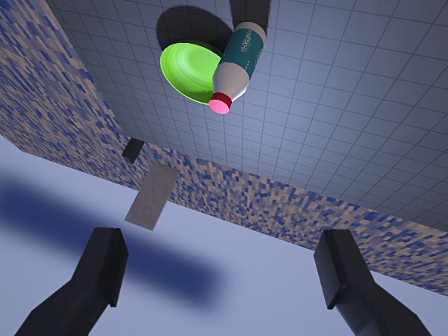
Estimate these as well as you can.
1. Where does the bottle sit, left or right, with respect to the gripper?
Right
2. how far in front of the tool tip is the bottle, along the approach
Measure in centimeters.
Approx. 33.5 cm
